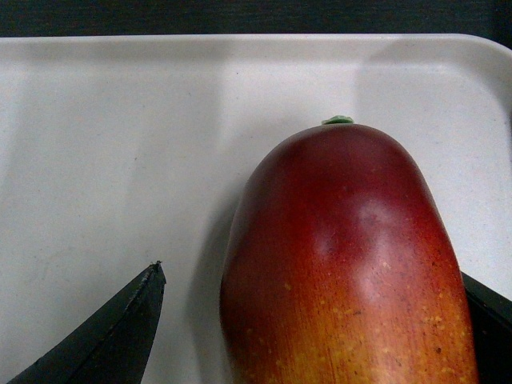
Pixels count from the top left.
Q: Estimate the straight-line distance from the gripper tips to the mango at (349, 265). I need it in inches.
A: 1.4
